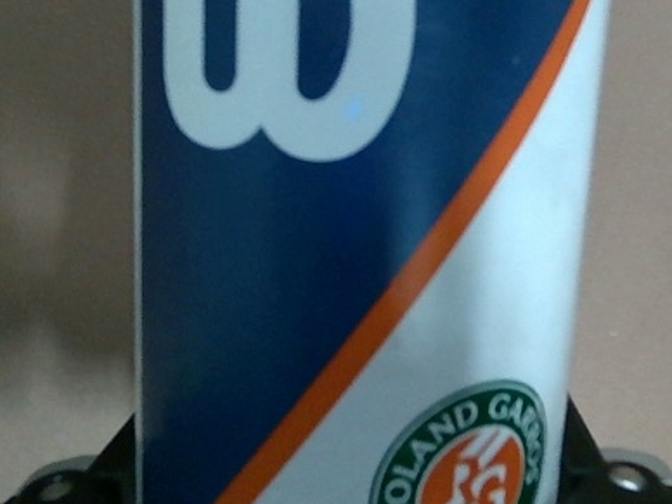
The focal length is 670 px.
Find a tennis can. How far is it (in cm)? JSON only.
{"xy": [368, 175], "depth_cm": 8.2}
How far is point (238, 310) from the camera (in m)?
0.087
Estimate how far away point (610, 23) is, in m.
0.184
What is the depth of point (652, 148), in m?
0.192
